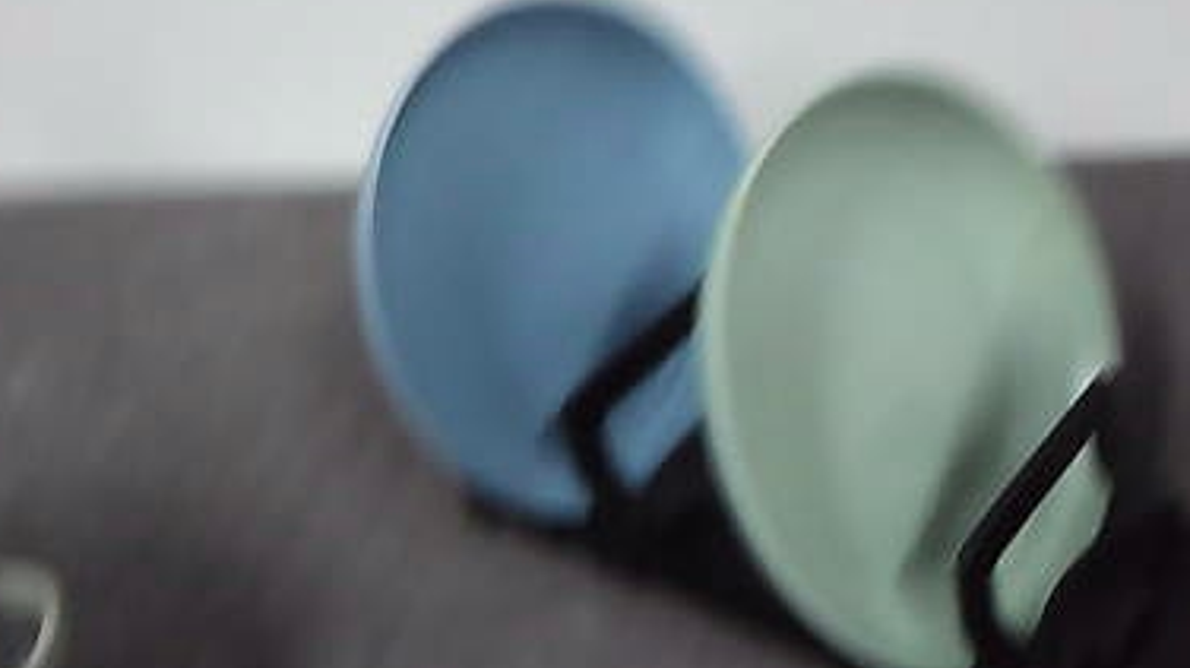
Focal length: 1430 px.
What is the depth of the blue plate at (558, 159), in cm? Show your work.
Real span: about 18.5 cm
Opposite edges: (424, 444), (632, 17)
Span in the image = sqrt((632 - 424)^2 + (444 - 17)^2) = 475 px
Depth = focal length * real span / span in the image = 1430 * 18.5 / 475 = 55.7 cm
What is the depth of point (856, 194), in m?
0.466
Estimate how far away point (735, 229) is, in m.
0.415
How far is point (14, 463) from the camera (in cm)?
68.3
